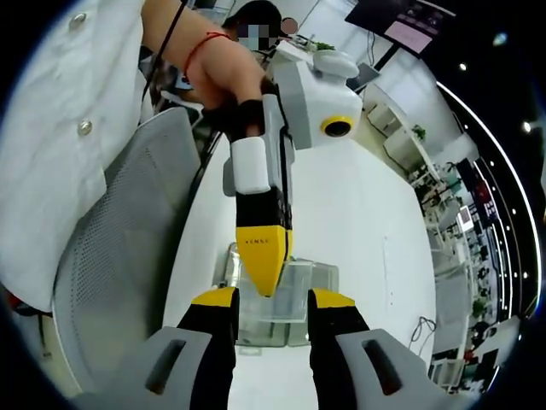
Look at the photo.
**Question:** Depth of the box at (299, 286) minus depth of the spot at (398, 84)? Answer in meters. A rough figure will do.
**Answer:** -2.8

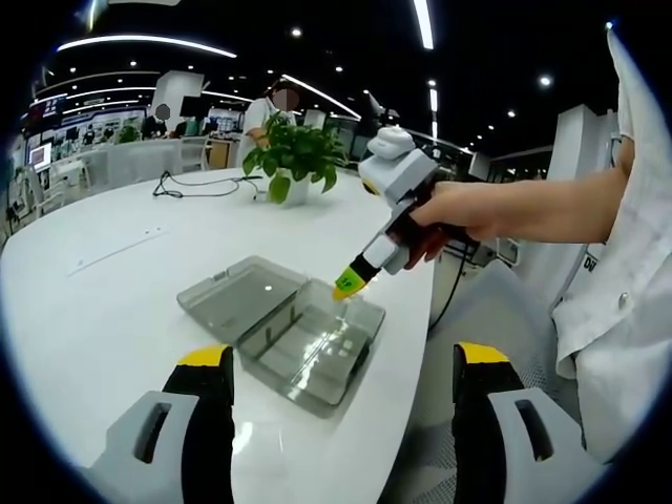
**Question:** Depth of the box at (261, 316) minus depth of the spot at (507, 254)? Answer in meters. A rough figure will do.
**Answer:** -1.8

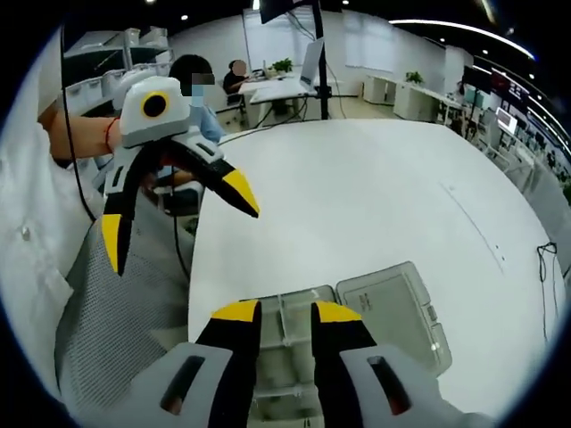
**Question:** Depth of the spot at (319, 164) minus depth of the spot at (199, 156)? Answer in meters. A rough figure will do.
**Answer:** 0.3

